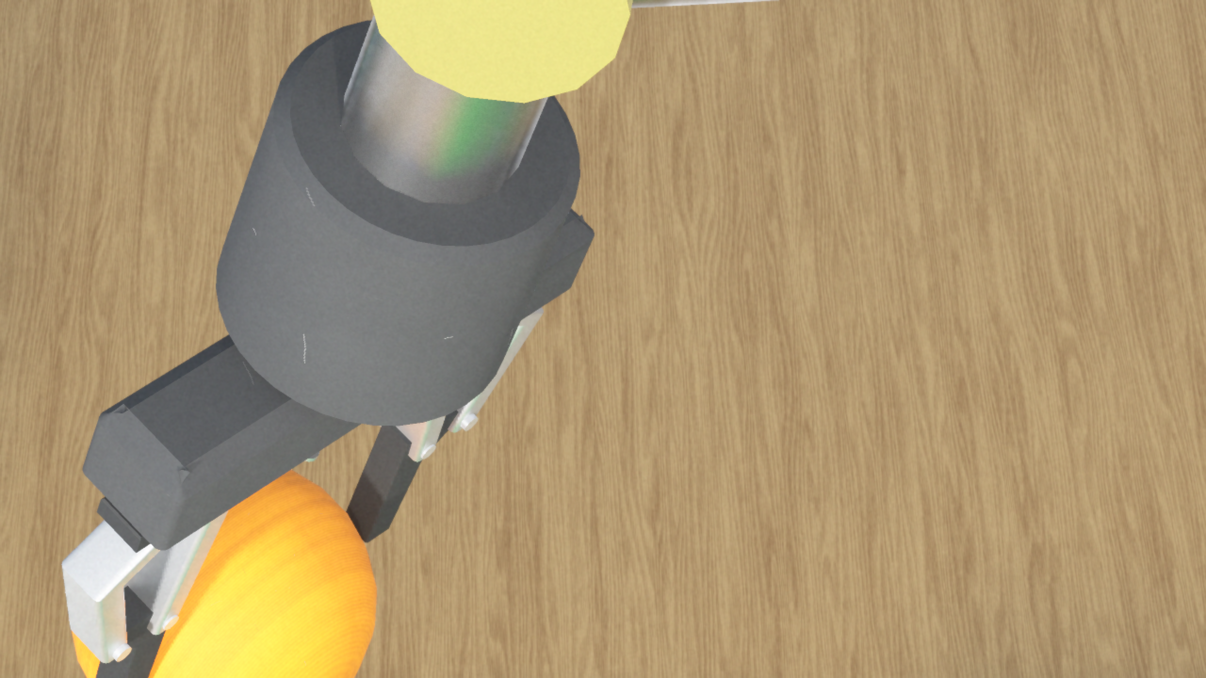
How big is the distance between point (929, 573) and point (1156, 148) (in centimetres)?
45.3

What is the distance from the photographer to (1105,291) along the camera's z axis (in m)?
2.86

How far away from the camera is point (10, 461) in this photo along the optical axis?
2.71 meters

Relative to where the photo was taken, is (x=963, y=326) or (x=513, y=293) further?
(x=963, y=326)

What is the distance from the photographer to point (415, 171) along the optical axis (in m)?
0.89

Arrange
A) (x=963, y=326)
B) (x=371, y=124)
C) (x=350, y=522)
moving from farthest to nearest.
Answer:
(x=963, y=326) → (x=350, y=522) → (x=371, y=124)

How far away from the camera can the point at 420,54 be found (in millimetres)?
843

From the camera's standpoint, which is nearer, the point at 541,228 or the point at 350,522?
the point at 541,228

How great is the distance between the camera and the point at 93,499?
268.8 centimetres

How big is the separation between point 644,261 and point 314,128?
1.97 meters

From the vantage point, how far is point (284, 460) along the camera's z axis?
3.098 ft

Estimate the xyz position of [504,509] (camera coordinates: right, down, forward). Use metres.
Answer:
(-0.063, 0.109, 2.692)

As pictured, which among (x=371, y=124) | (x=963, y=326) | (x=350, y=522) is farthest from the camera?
(x=963, y=326)

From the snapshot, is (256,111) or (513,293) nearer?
(513,293)

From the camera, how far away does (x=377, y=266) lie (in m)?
0.89

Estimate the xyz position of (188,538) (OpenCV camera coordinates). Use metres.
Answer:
(-0.094, 0.045, 0.965)

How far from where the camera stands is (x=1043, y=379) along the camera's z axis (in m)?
2.79

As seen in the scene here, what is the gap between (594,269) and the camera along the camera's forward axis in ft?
9.38

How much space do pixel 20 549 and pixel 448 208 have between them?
1801mm

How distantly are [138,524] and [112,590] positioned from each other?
0.03m

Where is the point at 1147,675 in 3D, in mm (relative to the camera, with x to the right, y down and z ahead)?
(335, 207, 2604)

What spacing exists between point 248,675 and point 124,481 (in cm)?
11.0

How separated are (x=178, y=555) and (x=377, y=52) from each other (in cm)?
15.3
